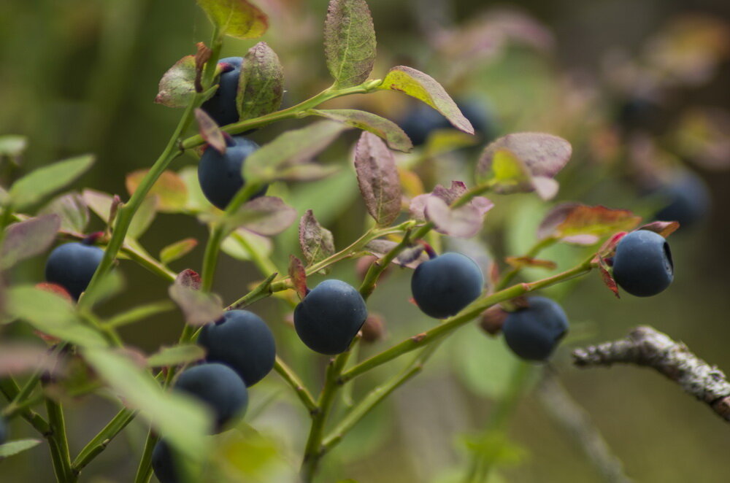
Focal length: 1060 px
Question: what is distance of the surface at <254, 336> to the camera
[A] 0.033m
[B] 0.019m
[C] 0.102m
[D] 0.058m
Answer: [C] 0.102m

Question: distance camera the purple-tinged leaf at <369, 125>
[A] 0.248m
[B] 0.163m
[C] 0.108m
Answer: [C] 0.108m

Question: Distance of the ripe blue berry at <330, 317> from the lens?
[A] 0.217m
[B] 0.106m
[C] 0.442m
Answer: [B] 0.106m

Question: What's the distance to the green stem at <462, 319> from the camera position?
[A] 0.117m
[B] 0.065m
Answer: [A] 0.117m

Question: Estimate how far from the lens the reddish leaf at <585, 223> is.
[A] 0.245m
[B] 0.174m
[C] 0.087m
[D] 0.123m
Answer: [D] 0.123m

